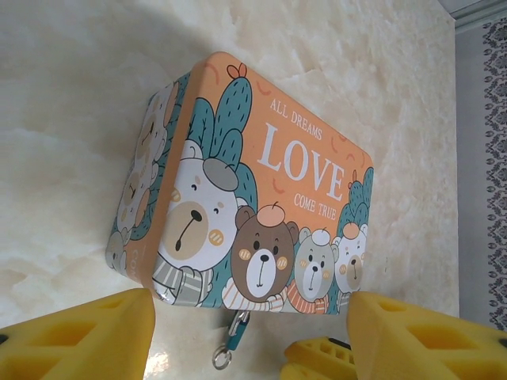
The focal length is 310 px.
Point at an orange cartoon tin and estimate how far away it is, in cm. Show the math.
Pixel: (243, 209)
Opposite edges: (221, 306), (284, 93)
Size in the image = sqrt((284 - 221)^2 + (306 - 93)^2) = 222 px
Real size: about 12.7 cm
Distance = focal length * real size / size in the image = 310 * 12.7 / 222 = 17.7 cm
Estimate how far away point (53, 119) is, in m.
0.173
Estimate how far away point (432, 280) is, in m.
0.538
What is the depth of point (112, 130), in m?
0.194
